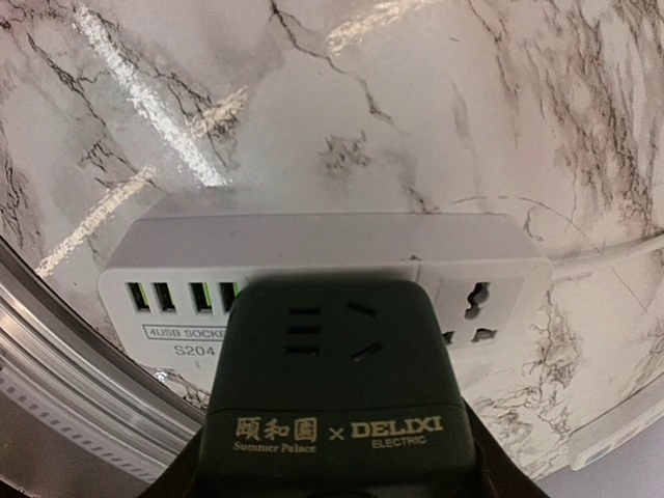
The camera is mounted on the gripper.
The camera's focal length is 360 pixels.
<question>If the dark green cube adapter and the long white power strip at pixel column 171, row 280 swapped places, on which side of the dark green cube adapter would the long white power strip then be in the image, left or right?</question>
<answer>right</answer>
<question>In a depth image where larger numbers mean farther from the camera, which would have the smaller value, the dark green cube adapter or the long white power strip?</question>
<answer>the dark green cube adapter</answer>
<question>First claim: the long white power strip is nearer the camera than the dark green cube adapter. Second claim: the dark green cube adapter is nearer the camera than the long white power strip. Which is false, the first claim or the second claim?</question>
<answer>the first claim</answer>
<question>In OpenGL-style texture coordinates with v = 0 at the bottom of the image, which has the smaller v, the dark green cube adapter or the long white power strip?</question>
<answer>the dark green cube adapter</answer>
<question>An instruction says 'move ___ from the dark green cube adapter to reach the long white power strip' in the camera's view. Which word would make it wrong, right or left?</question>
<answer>right</answer>
